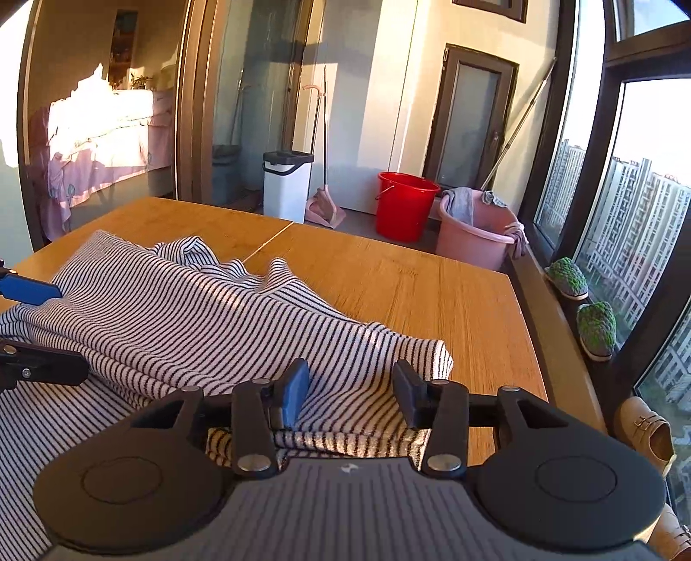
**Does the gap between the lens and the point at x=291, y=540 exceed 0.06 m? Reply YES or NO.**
NO

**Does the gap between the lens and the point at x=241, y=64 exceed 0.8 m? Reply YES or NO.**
YES

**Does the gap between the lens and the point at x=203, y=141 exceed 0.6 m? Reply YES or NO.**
YES

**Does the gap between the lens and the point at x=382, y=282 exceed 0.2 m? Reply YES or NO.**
YES

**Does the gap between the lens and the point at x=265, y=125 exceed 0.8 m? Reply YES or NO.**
YES

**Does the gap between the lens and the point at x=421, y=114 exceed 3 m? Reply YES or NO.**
NO

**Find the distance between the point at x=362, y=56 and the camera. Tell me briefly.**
From the viewpoint of this photo, the point at x=362, y=56 is 1.49 m away.

